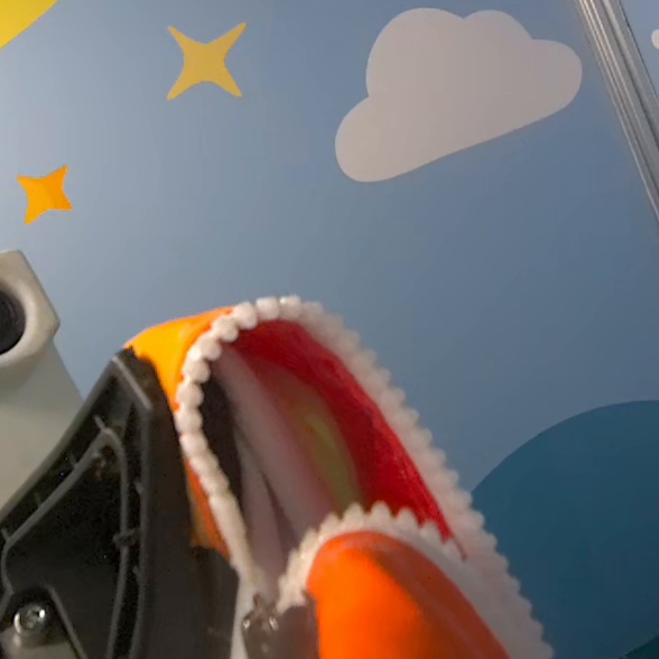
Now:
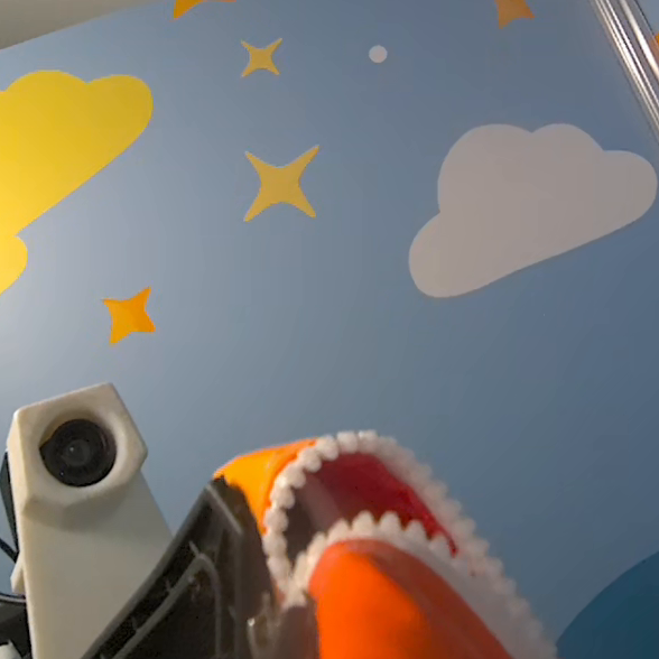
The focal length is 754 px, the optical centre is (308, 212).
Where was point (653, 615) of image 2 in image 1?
[551, 481]
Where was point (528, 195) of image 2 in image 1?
[456, 82]
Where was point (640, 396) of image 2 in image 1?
[552, 280]
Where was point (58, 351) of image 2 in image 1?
out of view
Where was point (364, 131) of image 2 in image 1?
[293, 9]
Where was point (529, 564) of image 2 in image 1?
[440, 436]
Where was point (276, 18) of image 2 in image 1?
out of view
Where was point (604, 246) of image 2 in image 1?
[527, 134]
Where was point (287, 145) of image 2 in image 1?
[213, 21]
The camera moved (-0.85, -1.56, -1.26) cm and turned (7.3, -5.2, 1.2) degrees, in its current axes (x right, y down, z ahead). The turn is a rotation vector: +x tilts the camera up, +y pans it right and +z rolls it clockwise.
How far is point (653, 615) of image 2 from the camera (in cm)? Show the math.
Match in image 1: (551, 481)
Lens distortion: small, but non-square pixels can throw off triangulation
Depth by eye: about 76.8 cm
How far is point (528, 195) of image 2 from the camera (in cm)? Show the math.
Match in image 1: (456, 82)
Lens distortion: small, but non-square pixels can throw off triangulation
Depth by eye: about 87.1 cm
